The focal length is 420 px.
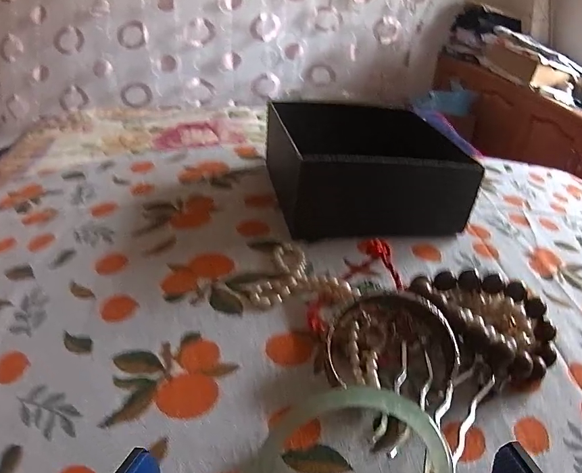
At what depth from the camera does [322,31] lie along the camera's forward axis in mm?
1987

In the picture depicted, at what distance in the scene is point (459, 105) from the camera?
6.138 ft

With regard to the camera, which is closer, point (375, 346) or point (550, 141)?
point (375, 346)

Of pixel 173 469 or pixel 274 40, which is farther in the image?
pixel 274 40

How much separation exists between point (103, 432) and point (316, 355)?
0.340ft

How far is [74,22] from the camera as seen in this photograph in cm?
166.1

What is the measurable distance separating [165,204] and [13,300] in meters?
0.130

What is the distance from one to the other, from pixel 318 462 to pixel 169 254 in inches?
6.13

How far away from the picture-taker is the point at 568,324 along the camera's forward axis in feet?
0.719

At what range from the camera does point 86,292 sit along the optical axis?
21.7 centimetres

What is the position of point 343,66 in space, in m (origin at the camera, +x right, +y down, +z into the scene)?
(0.254, -0.925, 2.097)

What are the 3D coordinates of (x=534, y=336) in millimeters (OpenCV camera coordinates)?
(129, 48, 189)

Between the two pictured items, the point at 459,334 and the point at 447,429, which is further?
the point at 459,334

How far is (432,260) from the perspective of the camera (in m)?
0.260

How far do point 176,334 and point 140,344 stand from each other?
0.061 feet

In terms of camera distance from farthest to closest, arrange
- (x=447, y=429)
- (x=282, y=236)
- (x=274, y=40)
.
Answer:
(x=274, y=40), (x=282, y=236), (x=447, y=429)

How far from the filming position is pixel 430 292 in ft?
0.656

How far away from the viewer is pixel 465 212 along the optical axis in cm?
27.4

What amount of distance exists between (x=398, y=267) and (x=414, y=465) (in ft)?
0.430

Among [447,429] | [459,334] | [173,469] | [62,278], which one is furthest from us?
[62,278]

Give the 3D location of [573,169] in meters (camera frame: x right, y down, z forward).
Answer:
(1.067, -0.322, 1.338)

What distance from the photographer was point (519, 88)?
1.593 m

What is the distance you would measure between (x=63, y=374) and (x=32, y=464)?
48 millimetres
